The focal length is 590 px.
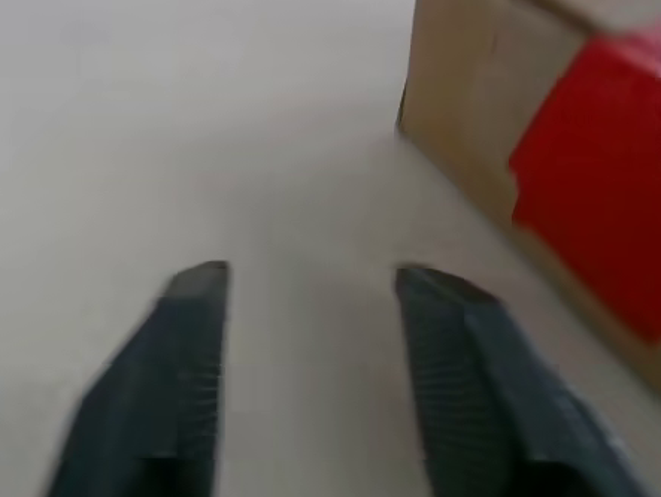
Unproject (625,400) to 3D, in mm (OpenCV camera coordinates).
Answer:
(61, 32, 127)

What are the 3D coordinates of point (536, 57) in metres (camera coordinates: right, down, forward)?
(0.040, -0.037, 0.119)

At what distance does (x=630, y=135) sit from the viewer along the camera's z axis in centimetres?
10.3

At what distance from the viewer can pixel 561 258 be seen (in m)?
0.134

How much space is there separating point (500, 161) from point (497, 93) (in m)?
0.015

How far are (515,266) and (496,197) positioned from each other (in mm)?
24

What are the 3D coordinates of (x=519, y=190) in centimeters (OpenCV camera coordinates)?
(4.1, -1.3, 13.3)

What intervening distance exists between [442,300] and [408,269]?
0.075ft

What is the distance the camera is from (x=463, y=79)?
0.463 feet

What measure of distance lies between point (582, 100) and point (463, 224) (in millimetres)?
44

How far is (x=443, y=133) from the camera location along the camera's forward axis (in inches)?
6.04

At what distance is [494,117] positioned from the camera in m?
0.134

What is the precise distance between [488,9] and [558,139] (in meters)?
0.032

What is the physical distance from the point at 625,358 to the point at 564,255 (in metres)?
0.028

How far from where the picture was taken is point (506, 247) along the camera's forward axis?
0.152 metres

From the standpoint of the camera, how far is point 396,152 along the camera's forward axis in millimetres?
166

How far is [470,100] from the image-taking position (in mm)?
140

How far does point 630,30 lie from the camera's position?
10.8 centimetres
